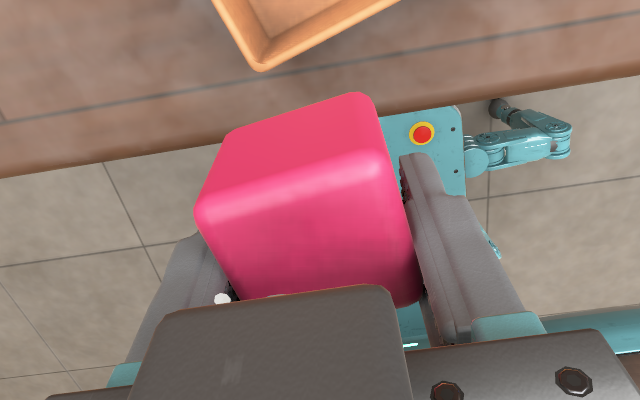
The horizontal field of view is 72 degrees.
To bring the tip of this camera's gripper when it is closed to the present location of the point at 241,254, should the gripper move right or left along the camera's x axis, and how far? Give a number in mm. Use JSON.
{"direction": "left", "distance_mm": 21}

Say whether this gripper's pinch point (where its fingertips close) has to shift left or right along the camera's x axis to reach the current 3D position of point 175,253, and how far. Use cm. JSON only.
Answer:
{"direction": "left", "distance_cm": 4.2}

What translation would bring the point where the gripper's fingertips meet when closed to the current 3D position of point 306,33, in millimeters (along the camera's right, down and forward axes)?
(-8, -74, 34)

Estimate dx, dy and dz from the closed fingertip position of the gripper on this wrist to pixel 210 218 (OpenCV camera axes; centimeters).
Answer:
(-2.7, 0.4, -5.6)

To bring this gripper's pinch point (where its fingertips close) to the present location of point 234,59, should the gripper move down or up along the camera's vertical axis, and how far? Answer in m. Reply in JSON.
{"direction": "up", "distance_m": 0.078}

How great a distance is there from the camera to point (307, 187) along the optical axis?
98 millimetres

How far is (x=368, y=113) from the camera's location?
11.7cm

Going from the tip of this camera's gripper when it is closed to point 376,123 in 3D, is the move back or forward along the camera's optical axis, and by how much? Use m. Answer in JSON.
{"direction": "back", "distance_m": 0.045}

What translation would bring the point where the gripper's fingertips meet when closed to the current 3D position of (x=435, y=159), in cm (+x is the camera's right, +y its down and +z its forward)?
(22.2, -7.9, 68.8)

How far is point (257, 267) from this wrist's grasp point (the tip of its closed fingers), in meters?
0.05

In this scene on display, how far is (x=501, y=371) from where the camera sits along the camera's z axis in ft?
0.21

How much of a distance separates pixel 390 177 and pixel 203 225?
0.04m

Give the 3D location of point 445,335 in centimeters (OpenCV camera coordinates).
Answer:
(2.5, 2.7, 8.7)

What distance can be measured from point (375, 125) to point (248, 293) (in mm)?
55

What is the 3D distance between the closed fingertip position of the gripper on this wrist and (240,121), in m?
0.12

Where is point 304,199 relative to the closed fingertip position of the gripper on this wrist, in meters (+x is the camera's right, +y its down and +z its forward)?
(-0.005, -0.001, -0.059)

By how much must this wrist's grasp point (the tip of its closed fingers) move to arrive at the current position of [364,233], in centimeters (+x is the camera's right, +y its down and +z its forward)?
(0.9, 0.7, -5.4)

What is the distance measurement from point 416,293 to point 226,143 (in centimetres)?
6.9

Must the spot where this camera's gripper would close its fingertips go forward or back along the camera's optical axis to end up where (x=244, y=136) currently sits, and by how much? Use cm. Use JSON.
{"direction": "back", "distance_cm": 2.9}

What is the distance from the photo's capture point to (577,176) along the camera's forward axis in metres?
1.17
